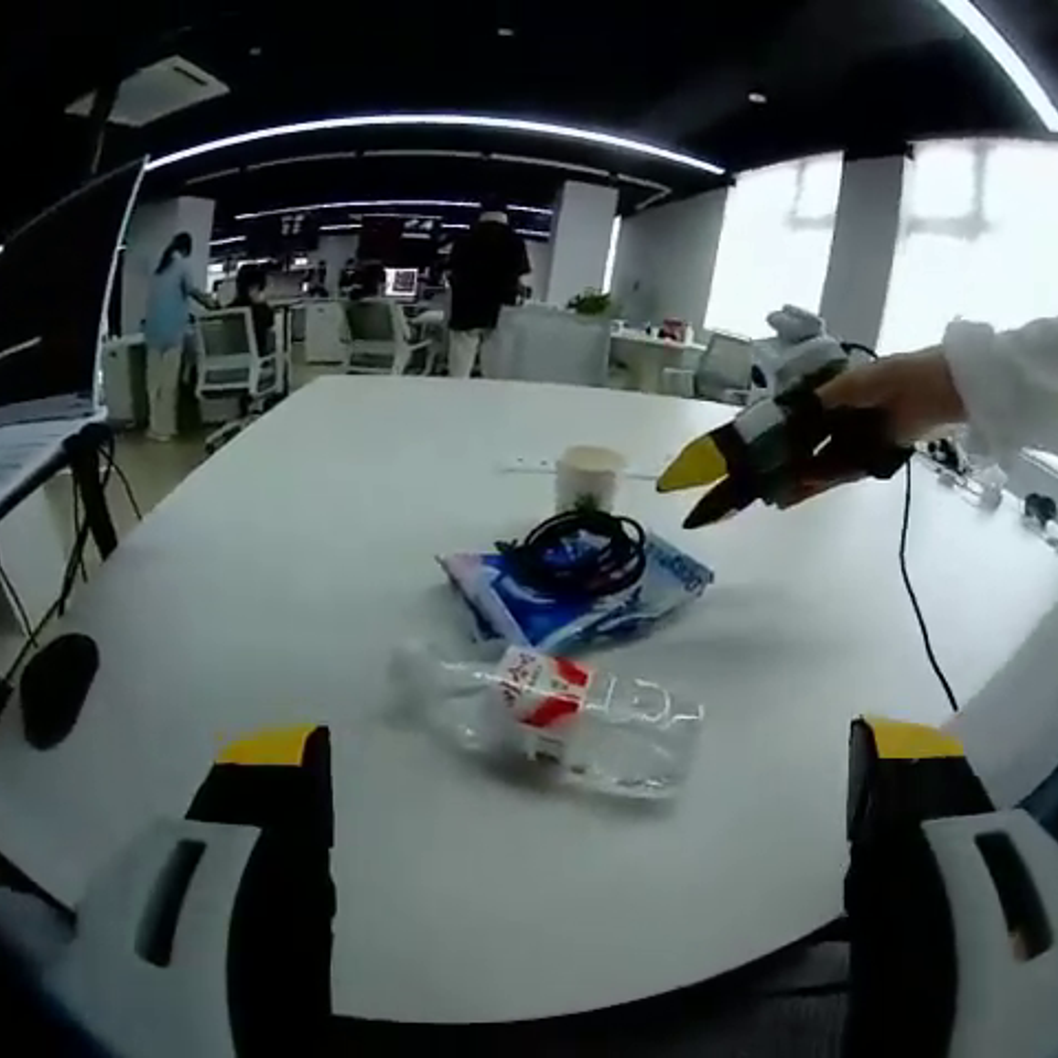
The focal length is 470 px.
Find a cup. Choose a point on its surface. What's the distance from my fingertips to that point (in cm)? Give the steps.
Where the fingertips would meet: at (580, 703), depth: about 12.4 cm
Cup: at (587, 468), depth: about 43.4 cm
Ahead = object depth - fingertip depth = 43.4 - 12.4 = 31.0 cm
Right of the fingertips: about 0.0 cm
Down from the fingertips: about -10.3 cm
Straight-line distance = sqrt(ahead^2 + right^2 + down^2) = sqrt(31.0^2 + 0.0^2 + (-10.3)^2) = 32.7 cm
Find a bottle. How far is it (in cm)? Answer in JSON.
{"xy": [622, 737], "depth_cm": 21.4}
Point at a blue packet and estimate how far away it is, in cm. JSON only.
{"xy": [558, 627], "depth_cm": 31.4}
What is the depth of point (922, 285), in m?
1.981
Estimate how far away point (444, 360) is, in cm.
287.5
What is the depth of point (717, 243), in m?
4.117
